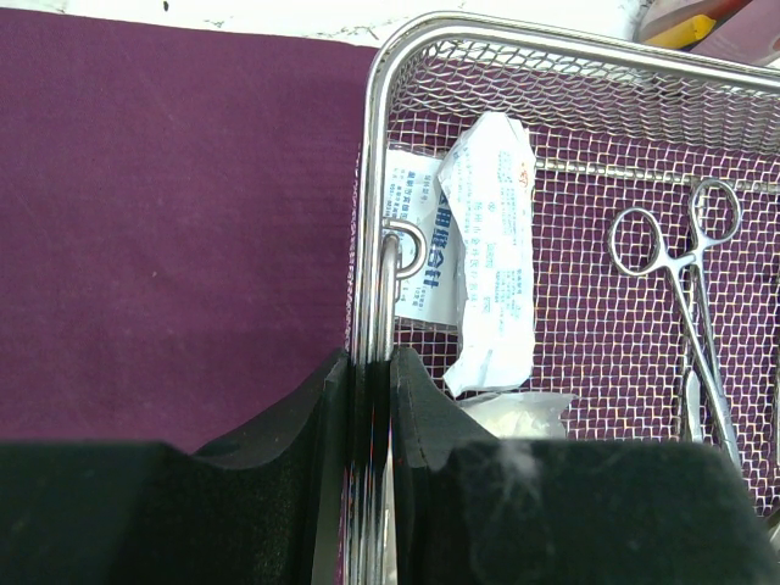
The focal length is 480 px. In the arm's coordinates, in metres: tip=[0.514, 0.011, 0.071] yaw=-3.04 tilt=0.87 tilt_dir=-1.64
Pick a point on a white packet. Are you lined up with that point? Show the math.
White packet: at (485, 173)
Going straight down, the gripper lands at: (371, 358)
Gap right in the image: about 0.049 m
Gap up in the image: about 0.065 m
Image right, in the arm's axes = (cos(yaw), sin(yaw)) = (cos(-3.04), sin(-3.04)) = (-0.995, -0.101)
Image up, in the arm's axes = (-sin(yaw), cos(yaw)) = (0.101, -0.995)
Move = gap right * image right + gap up * image up = 0.049 * (-0.995, -0.101) + 0.065 * (0.101, -0.995) = (-0.042, -0.070) m
Goal = tip + move = (0.514, 0.011) + (-0.042, -0.070) = (0.472, -0.059) m
Length of the move = sqrt((-0.042)^2 + (-0.070)^2) = 0.082 m
Lined up (within 0.02 m)? 0.082 >= 0.02, so no
